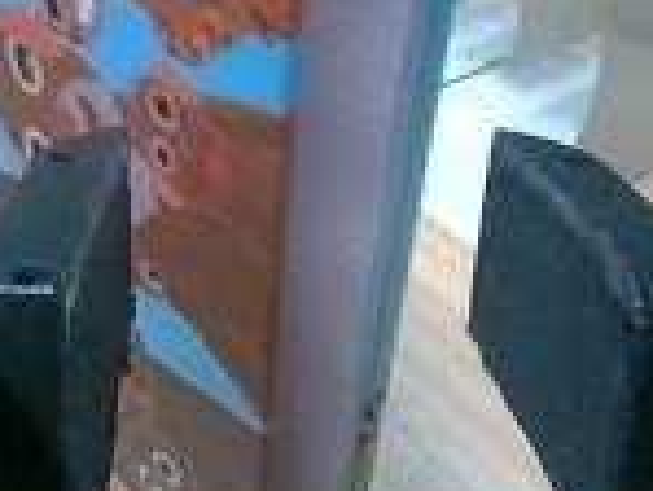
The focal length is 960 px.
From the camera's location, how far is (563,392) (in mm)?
92

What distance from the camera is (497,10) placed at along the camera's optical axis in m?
0.453

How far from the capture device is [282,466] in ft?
0.454

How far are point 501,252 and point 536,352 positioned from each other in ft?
0.045

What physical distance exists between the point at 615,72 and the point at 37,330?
10.36 inches

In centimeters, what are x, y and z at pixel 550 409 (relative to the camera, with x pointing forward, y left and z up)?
(9.5, -2.1, -1.5)

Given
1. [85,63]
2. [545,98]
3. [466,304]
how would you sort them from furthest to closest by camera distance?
[545,98] → [466,304] → [85,63]

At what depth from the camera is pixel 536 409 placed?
0.098 meters

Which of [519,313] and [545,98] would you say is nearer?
[519,313]

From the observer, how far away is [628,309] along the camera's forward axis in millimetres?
80

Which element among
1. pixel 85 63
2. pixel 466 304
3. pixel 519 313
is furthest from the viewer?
pixel 466 304

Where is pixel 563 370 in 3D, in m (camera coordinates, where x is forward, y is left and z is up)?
(0.091, -0.021, -0.011)

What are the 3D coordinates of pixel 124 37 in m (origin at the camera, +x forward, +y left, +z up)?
(0.119, 0.026, 0.027)

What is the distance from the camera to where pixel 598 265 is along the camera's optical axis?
0.084 metres

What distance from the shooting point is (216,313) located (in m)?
0.132

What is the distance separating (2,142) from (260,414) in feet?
0.218

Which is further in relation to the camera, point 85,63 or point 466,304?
point 466,304

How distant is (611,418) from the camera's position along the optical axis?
0.083 m

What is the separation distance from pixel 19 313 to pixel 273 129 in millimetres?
46

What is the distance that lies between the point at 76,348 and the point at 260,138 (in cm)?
4.3

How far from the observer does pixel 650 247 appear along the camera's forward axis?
84 mm

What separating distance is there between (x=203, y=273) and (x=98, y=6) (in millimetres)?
39
